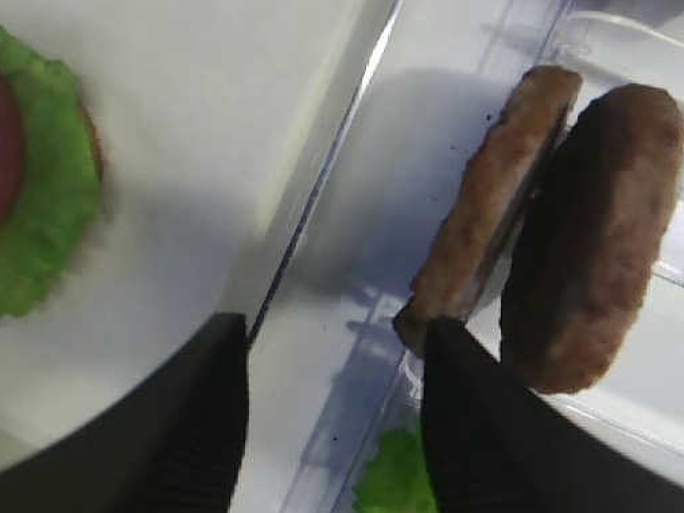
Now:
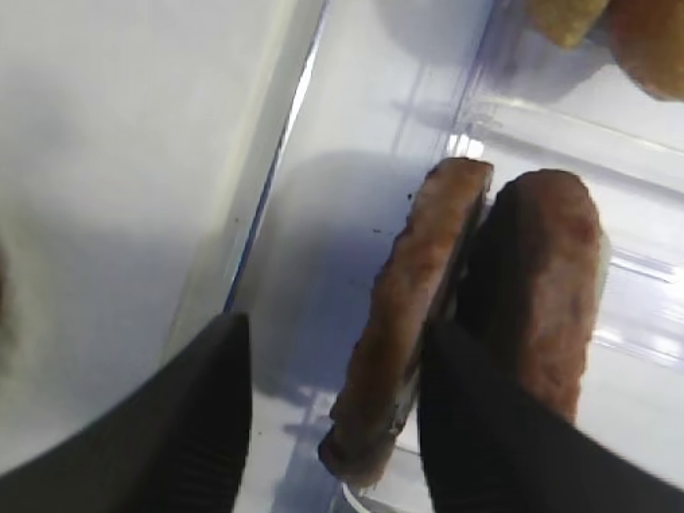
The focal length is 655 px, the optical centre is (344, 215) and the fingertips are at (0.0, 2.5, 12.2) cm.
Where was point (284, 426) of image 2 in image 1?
[348, 322]
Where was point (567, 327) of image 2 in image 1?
[645, 220]
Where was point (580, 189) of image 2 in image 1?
[669, 100]
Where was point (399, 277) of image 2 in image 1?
[492, 161]
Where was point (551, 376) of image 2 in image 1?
[625, 262]
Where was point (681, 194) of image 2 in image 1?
out of view
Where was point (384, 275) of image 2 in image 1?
[477, 159]
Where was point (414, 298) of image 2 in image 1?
[504, 179]
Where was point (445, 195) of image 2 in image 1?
[539, 93]
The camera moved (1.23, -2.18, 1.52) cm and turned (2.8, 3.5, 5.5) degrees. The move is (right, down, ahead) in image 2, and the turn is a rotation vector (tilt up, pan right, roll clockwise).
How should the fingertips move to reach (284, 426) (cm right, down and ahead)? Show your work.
Same point in image 1: (348, 322)
Lens distortion: small
Corrected for the turn = (348, 322) rotated by (-2.8, -3.5, -5.5) degrees = (320, 356)
Disparity in y = 356 − 426 = -70 px
Pixels from centre = 356 − 215 = 141 px
Depth = (focal length × move down − pixels from centre × move ahead) ÷ disparity = (655 × (-2.18) − 141 × 1.52) ÷ (-70) = (-1427.9 − 214.32) ÷ (-70) = -1642.22 ÷ (-70) = 23.5 cm
Right of the camera = (x − centre x) × depth ÷ focal length = (284 − 344) × 23.5 ÷ 655 = -2.2 cm
Down from the camera = (y − centre y) × depth ÷ focal length = (426 − 215) × 23.5 ÷ 655 = 7.6 cm
From the fingertips = (right, down, depth) − fingertips = (-2.2, 7.6, 23.5) − (0.0, 2.5, 12.2) = (-2.2, 5.1, 11.3) cm
If I closed now, would that point be between the fingertips? no
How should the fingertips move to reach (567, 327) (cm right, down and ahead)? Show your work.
Same point in image 1: (645, 220)
Lens distortion: small
Corrected for the turn = (645, 220) rotated by (-2.8, -3.5, -5.5) degrees = (599, 225)
Disparity in y = 225 − 327 = -102 px
Pixels from centre = 225 − 215 = 10 px
Depth = (focal length × move down − pixels from centre × move ahead) ÷ disparity = (655 × (-2.18) − 10 × 1.52) ÷ (-102) = (-1427.9 − 15.2) ÷ (-102) = -1443.1 ÷ (-102) = 14.1 cm
Right of the camera = (x − centre x) × depth ÷ focal length = (567 − 344) × 14.1 ÷ 655 = 4.8 cm
Down from the camera = (y − centre y) × depth ÷ focal length = (327 − 215) × 14.1 ÷ 655 = 2.4 cm
From the fingertips = (right, down, depth) − fingertips = (4.8, 2.4, 14.1) − (0.0, 2.5, 12.2) = (4.8, -0.1, 1.9) cm
If I closed now, would that point be between the fingertips? no
